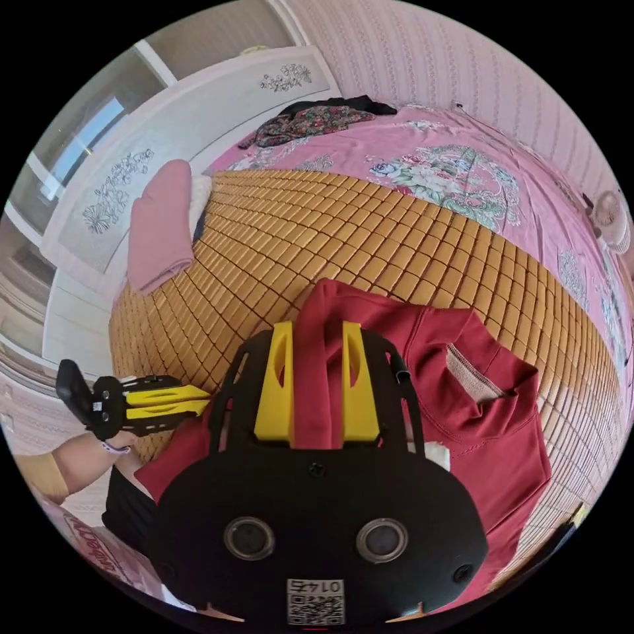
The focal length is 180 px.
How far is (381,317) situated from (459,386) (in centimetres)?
10.9

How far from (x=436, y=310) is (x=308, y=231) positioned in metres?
0.218

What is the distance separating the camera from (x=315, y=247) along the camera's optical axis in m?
0.259

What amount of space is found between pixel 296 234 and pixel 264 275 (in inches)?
3.33

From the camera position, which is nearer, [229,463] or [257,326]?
[229,463]

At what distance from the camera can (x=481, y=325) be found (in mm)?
156

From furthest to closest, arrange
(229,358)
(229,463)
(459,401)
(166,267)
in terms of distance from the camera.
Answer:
(166,267), (229,358), (459,401), (229,463)

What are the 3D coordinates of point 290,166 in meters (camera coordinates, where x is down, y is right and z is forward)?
(-0.406, -0.074, 0.376)

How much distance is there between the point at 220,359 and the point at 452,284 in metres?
0.329

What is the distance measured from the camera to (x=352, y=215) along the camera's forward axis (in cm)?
26.7

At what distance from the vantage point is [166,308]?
1.072 ft

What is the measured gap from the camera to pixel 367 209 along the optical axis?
262 mm

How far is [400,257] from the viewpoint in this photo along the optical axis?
0.727 ft

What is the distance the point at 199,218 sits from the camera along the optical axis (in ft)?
1.168

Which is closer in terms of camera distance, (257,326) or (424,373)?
(424,373)

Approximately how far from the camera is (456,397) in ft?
0.476

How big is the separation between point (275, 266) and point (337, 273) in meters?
0.097

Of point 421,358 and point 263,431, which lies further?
point 421,358

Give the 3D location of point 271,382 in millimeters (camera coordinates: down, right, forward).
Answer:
(26, -21, 76)

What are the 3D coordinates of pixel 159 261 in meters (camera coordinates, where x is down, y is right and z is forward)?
(-0.140, -0.358, 0.311)

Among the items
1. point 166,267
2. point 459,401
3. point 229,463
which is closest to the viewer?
point 229,463

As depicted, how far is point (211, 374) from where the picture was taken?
0.241m
